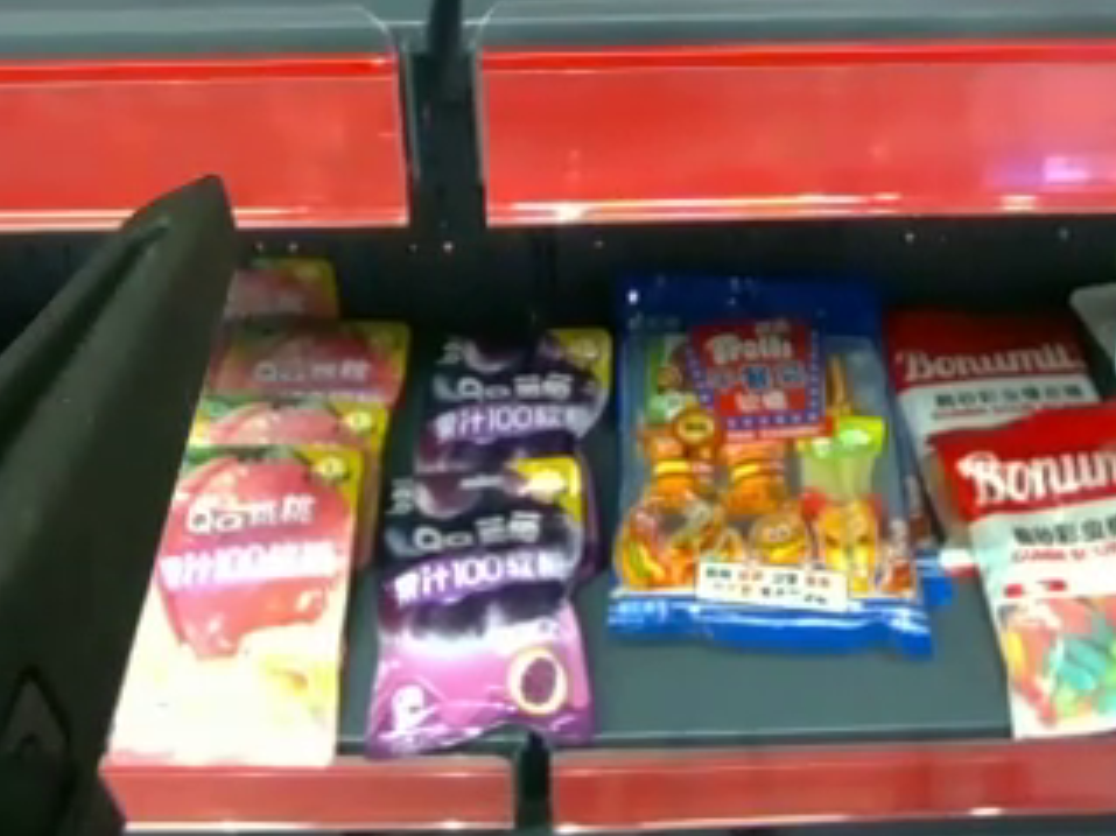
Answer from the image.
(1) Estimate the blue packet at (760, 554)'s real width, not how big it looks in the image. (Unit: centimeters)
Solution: approx. 15.9 centimeters
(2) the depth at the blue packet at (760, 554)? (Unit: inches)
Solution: approx. 23.7 inches
